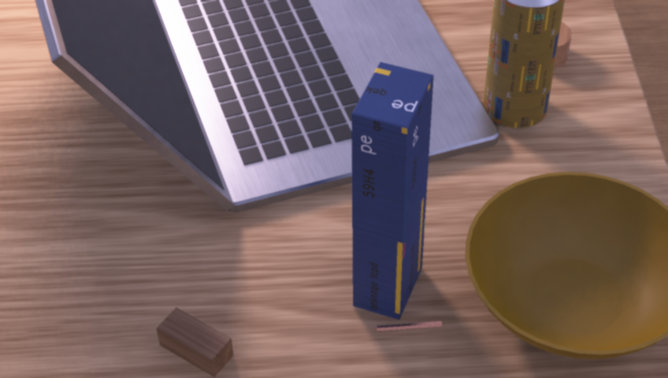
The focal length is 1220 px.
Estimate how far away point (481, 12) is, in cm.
109.8
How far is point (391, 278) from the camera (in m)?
0.836
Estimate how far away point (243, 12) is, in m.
1.084
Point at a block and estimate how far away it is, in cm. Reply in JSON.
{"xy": [194, 342], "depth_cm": 83.2}
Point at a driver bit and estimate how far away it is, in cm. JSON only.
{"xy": [409, 326], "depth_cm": 86.0}
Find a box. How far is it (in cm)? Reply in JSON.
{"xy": [390, 187], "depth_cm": 76.9}
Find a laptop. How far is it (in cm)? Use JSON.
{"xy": [257, 83], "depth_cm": 102.1}
